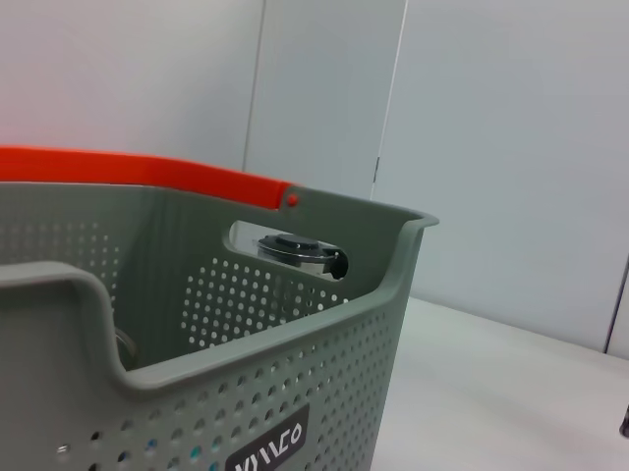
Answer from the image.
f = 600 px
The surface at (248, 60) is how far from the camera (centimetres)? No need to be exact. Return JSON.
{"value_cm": 61}
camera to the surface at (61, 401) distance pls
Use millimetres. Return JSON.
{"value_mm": 157}
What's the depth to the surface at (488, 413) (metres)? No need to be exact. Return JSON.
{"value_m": 0.56}
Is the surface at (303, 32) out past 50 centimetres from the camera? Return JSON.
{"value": true}
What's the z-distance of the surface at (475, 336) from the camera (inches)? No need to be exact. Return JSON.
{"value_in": 31}
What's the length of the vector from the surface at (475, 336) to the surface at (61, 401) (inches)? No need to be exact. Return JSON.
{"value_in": 27}
